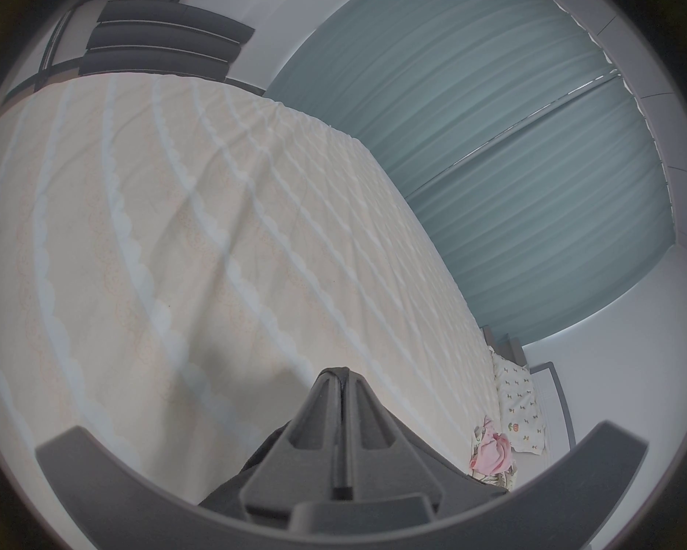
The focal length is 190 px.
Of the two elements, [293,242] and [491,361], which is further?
[491,361]

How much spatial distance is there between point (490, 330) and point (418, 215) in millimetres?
1216

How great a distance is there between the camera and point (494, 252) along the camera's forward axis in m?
1.190

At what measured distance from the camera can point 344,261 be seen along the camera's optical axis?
0.295 metres

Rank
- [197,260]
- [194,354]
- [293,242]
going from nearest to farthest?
1. [194,354]
2. [197,260]
3. [293,242]

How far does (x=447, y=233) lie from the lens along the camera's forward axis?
1301mm

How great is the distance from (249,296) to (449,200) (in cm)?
144.9

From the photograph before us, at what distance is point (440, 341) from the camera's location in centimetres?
45.0

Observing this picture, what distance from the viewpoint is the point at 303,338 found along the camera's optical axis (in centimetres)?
18.3

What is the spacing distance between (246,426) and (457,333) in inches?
27.77

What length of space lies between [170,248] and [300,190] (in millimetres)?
223

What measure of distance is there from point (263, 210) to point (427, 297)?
0.474 m

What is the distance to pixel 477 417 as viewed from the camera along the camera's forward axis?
0.455 m

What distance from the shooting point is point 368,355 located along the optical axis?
239mm

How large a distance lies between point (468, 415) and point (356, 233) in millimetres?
588

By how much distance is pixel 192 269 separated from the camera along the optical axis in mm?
129

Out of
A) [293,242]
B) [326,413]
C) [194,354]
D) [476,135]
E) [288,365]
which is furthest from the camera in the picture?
[476,135]

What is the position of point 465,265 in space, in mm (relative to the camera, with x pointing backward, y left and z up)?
(-1335, -949, 73)

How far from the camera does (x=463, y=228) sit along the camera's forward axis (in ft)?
4.060

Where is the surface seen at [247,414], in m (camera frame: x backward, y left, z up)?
(-0.114, 0.073, -0.105)

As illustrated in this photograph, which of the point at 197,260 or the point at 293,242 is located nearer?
the point at 197,260

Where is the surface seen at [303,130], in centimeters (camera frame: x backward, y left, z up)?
(-43.3, 10.7, 39.0)
